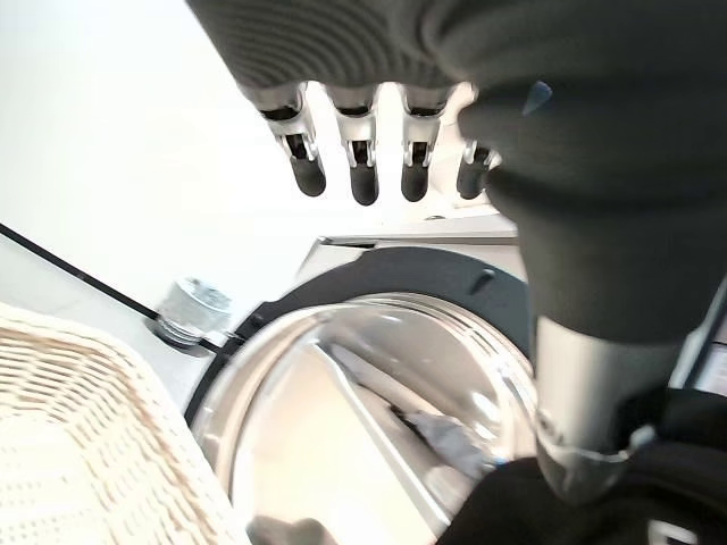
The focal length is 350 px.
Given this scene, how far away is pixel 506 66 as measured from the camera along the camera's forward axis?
0.05 metres

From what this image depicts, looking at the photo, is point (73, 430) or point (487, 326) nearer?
point (73, 430)

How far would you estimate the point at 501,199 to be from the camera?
2.48 inches

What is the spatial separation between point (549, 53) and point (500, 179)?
21mm

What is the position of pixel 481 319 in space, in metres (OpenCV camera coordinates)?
(0.103, 0.025, 0.334)

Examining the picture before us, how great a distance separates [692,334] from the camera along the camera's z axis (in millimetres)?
59

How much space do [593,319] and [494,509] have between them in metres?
0.17

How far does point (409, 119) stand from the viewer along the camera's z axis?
0.474 feet

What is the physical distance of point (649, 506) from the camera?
106 mm

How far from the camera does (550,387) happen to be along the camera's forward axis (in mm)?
74

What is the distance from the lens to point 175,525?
20.5cm

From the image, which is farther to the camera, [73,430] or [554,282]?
[73,430]

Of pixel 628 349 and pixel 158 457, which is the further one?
pixel 158 457

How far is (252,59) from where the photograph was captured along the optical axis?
0.08m

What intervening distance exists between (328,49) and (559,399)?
8.9 cm

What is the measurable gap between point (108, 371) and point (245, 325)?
0.21m

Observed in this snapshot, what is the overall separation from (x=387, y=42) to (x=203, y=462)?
0.26 metres

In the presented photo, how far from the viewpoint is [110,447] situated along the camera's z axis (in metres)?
0.24

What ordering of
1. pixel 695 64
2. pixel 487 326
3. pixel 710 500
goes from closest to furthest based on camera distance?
pixel 695 64 → pixel 710 500 → pixel 487 326

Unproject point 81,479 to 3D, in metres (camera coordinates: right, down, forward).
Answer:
(-0.183, 0.118, 0.226)

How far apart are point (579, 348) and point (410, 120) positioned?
11.5 centimetres

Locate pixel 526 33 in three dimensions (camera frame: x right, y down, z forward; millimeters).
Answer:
(20, -33, 45)

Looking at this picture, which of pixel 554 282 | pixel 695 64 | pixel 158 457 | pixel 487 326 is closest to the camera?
pixel 695 64
